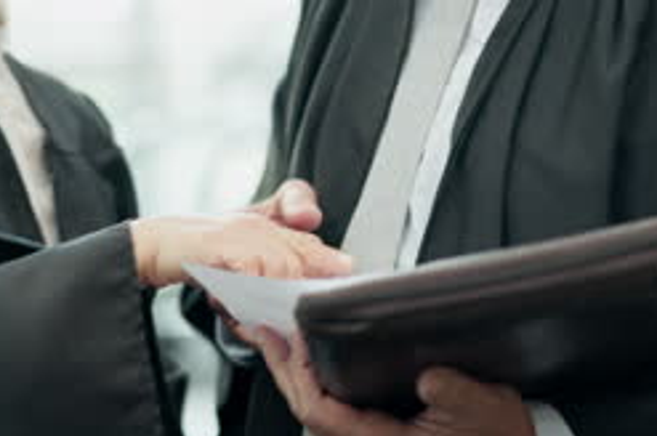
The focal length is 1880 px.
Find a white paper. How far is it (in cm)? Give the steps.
Position in the image: (264, 293)
Edges: (187, 272), (381, 275)
Span in pixels = √((381 - 187)² + (275 - 272)²) = 194 px
Physical span ≈ 15.5 cm
Depth = focal length × physical span / span in pixels = 1880 × 15.5 / 194 = 150.2 cm
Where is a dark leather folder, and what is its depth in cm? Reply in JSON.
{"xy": [520, 312], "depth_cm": 135.1}
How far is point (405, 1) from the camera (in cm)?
177.4
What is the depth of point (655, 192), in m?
1.587
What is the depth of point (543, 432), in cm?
153.6
